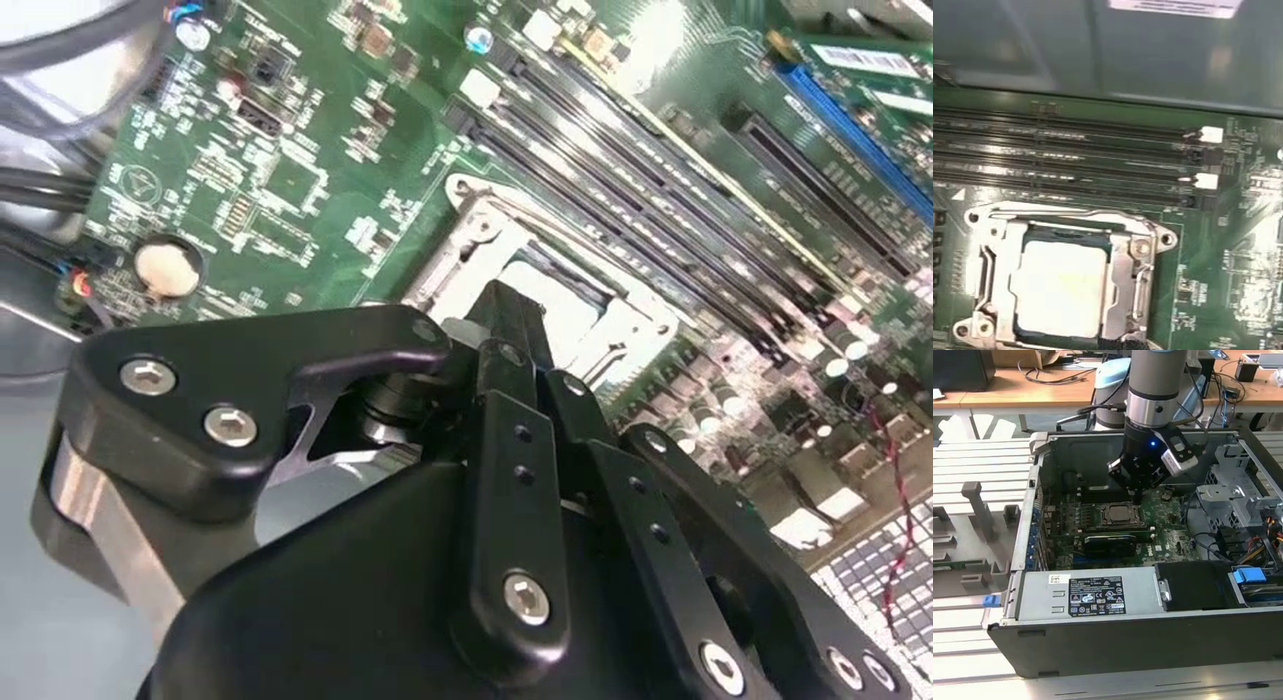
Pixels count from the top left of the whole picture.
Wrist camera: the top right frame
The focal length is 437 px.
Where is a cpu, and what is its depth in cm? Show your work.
Location: (1062, 279)
Edges: (1050, 335), (1062, 242)
Apparent span = √((1062 - 1050)² + (335 - 242)²) = 94 px
Real span ≈ 4.4 cm
Depth = focal length · real span / apparent span = 437 · 4.4 / 94 = 20.5 cm
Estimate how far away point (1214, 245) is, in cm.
21.0
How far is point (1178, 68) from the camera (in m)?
0.154
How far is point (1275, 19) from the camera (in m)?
0.104
